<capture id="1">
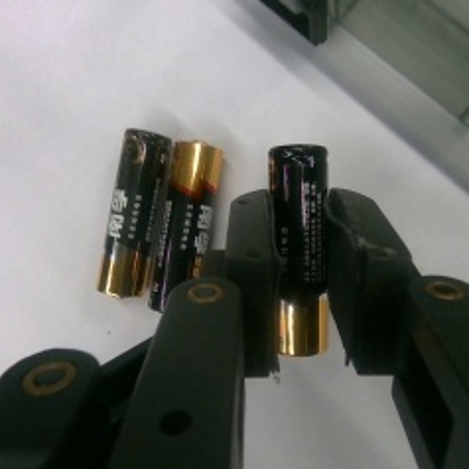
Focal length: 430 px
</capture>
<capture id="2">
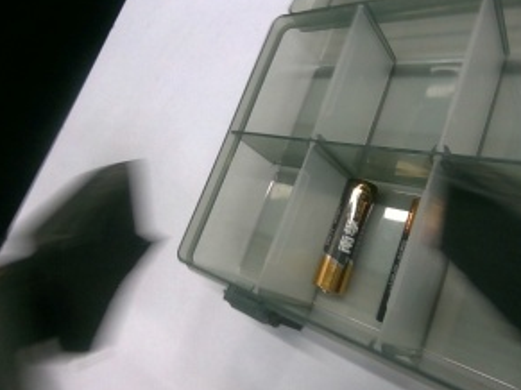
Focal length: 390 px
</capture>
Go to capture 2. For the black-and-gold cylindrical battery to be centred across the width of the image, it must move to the left.
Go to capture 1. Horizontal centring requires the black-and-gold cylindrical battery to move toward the right.
